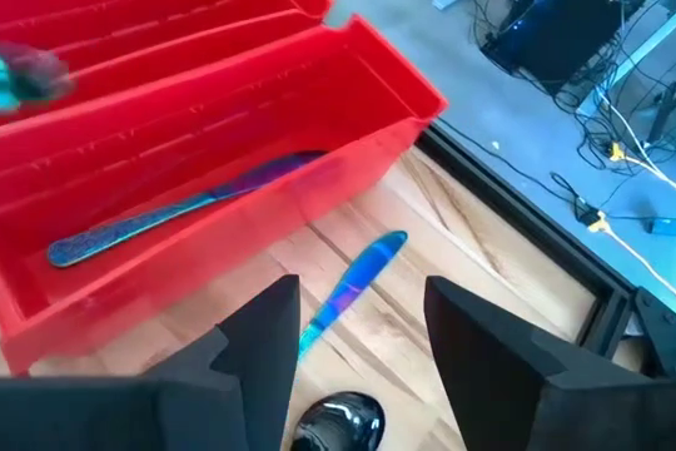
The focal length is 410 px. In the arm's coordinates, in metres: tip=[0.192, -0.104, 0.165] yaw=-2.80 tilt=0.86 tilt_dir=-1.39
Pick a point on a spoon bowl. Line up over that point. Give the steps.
Spoon bowl: at (342, 420)
Spot straight below the gripper: (289, 380)
Gap right in the image ≈ 0.034 m
Gap up in the image ≈ -0.025 m
Image right, in the arm's axes = (cos(yaw), sin(yaw)) = (cos(-2.80), sin(-2.80)) = (-0.942, -0.335)
Image up, in the arm's axes = (-sin(yaw), cos(yaw)) = (0.335, -0.942)
Move = gap right × image right + gap up × image up = 0.034 × (-0.942, -0.335) + (-0.025) × (0.335, -0.942) = (-0.040, 0.012) m
Target = tip + move = (0.192, -0.104) + (-0.040, 0.012) = (0.152, -0.092) m
Distance to move = √((-0.040)² + 0.012²) = 0.042 m
Lined up before moving (within 0.02 m)? 0.042 ≥ 0.02, so no
